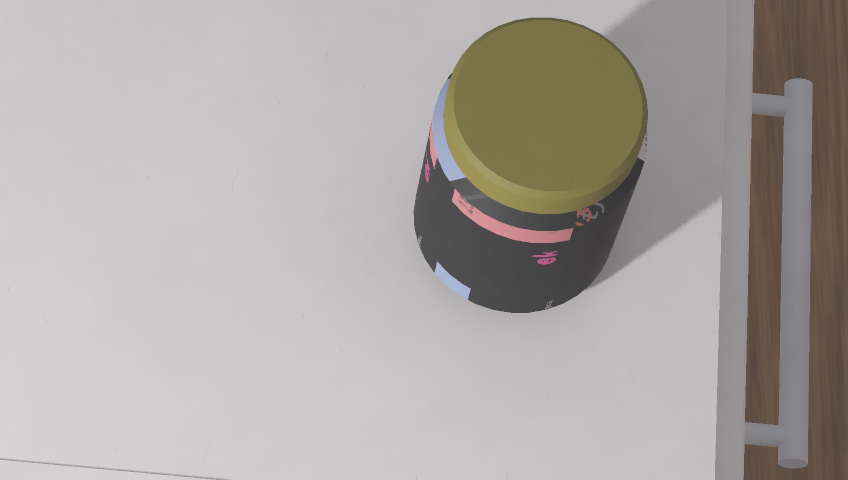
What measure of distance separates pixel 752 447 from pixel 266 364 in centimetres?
115.6

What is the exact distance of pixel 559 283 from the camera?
93.8cm

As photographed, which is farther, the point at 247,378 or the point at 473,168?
the point at 247,378

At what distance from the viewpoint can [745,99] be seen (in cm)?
101.6

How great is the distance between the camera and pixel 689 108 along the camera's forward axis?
39.36 inches

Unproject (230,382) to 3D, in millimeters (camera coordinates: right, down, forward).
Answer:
(-65, 48, 944)

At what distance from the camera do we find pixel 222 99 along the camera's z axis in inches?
38.77

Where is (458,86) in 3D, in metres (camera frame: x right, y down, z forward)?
(0.011, -0.048, 0.888)

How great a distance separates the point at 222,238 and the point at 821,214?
4.045 ft

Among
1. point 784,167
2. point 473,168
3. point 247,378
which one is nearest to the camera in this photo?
point 473,168

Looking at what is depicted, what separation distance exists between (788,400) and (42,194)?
28.3 cm

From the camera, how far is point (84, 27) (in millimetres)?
991

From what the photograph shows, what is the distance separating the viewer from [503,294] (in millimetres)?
943

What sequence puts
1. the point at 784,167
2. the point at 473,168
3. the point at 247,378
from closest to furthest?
the point at 473,168, the point at 247,378, the point at 784,167

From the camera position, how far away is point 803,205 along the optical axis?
106.7 cm

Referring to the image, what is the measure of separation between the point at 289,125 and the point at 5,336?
124 mm

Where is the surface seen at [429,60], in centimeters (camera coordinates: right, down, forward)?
(0.2, -6.3, 99.8)

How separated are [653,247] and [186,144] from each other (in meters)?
0.165

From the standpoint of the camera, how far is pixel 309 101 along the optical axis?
987 millimetres

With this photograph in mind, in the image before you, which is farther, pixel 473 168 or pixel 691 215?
pixel 691 215

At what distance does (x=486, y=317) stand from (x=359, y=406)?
0.054m

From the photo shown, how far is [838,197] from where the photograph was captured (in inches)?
84.53
